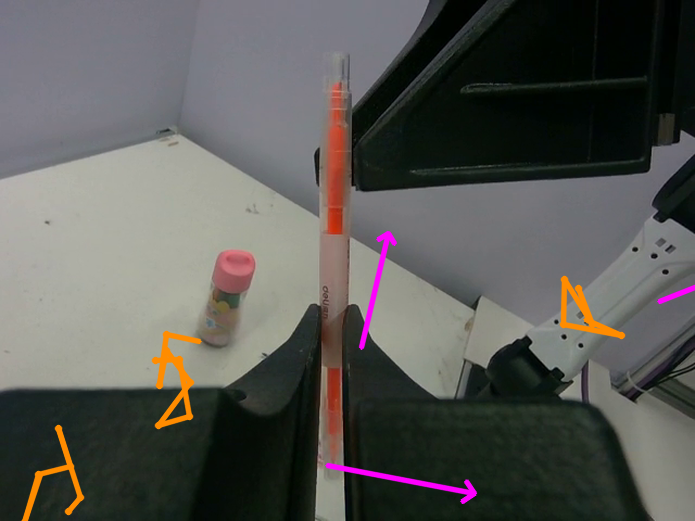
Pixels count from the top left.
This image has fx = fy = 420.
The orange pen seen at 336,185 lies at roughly 13.3 cm from the camera.
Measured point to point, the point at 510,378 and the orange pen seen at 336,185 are 43.1 cm apart.
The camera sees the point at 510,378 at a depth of 48.8 cm.
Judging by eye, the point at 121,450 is 3.2 cm from the camera.
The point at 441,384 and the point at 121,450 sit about 61.8 cm from each other.
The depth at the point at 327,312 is 13.9 cm.
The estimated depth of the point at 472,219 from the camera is 77.3 cm.
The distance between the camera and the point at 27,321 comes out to 44.7 cm.
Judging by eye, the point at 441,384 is 61.1 cm from the camera.
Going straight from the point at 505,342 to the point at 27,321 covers 68.5 cm.
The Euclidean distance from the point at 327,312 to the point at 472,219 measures 68.0 cm.
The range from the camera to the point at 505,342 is 74.1 cm.
